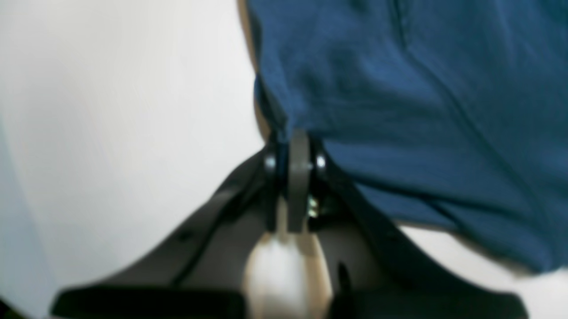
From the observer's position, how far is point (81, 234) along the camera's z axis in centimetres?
11.7

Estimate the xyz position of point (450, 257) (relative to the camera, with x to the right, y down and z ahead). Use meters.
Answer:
(0.087, 0.052, 0.129)

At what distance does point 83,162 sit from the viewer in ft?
0.38

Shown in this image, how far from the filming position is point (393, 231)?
6.6 cm

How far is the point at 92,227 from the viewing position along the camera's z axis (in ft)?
0.38

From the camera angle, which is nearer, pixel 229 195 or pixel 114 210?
pixel 229 195

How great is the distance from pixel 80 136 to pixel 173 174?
0.05m

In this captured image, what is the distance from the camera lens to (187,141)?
114 millimetres

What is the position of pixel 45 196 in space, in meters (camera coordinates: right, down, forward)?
(-0.120, 0.017, 0.117)

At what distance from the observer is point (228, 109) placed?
11.4cm

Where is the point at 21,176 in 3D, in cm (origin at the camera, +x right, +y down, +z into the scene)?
(-13.3, 0.7, 11.7)

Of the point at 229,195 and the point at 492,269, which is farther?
the point at 492,269

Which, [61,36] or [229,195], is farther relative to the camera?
[61,36]

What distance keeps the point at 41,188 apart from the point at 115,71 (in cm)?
6.9

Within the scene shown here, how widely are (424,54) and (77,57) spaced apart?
0.17 metres

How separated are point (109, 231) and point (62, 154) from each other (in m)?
0.04

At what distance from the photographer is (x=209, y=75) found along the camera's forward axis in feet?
0.37

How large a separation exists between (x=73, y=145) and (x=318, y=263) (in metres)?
0.13

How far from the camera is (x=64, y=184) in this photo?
4.57 inches

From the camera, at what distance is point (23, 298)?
12.1cm

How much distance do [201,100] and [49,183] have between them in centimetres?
8.6
